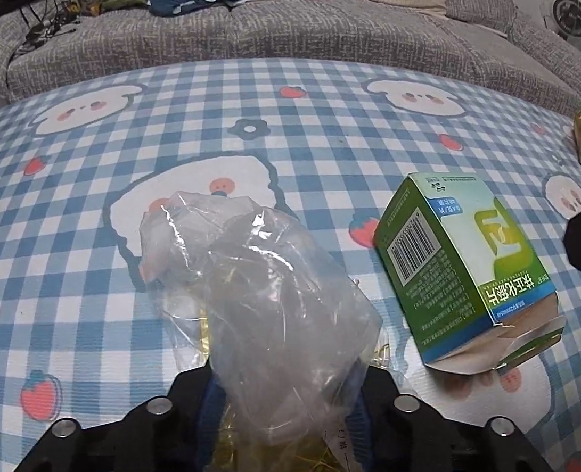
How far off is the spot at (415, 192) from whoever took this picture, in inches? Looks like 5.2 inches.
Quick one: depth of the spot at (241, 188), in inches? Roughly 7.5 inches.
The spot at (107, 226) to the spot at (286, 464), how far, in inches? Roughly 6.0 inches.
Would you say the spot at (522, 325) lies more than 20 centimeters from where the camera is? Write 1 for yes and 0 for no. 0
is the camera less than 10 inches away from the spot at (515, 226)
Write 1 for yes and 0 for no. 1
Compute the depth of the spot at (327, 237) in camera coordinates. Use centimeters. About 17.3 centimeters from the camera.
